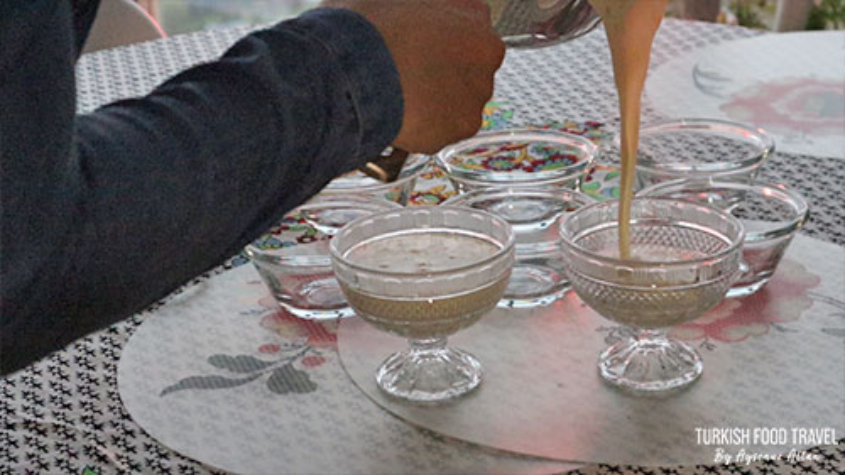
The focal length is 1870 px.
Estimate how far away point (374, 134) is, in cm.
91.3
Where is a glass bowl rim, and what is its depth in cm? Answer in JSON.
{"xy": [482, 262], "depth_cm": 93.8}
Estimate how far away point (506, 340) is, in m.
1.008
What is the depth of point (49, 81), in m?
0.788
